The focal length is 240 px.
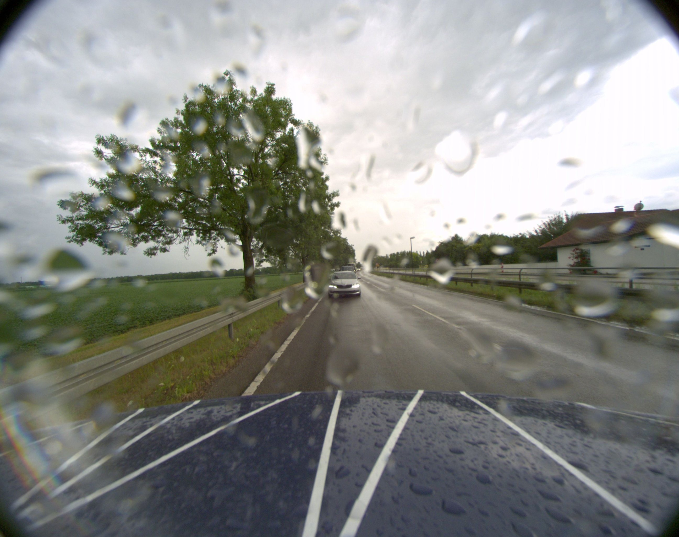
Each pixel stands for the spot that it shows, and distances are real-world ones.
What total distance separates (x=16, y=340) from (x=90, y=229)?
6.53 meters

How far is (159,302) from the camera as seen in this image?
26089mm

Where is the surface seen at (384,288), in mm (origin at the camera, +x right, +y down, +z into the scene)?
(3336, 1345, 18314)

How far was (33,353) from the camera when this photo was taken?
8940 mm

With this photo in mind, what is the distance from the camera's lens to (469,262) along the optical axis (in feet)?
115

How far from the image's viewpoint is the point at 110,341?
33.8 feet

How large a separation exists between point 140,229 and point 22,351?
6148 millimetres

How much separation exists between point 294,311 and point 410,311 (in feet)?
14.3

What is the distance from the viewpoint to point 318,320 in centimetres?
773

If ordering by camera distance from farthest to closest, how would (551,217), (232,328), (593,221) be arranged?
(551,217)
(593,221)
(232,328)

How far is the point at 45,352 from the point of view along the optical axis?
9221 mm

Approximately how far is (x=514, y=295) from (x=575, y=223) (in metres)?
24.5

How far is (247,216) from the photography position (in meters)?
11.7

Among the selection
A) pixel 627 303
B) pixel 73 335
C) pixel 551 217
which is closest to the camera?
pixel 627 303

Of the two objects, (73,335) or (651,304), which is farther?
(73,335)

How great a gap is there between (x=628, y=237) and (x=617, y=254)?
1571 mm

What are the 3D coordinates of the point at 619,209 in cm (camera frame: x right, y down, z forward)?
(3632, -805, 3110)

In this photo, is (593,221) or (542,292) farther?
(593,221)

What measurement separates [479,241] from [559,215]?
12190mm

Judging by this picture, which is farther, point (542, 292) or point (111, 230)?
point (111, 230)

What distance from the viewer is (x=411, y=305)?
10158mm

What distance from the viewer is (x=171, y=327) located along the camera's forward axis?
39.3ft

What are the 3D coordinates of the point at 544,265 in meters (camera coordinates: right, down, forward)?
(21.10, -0.57, 24.67)
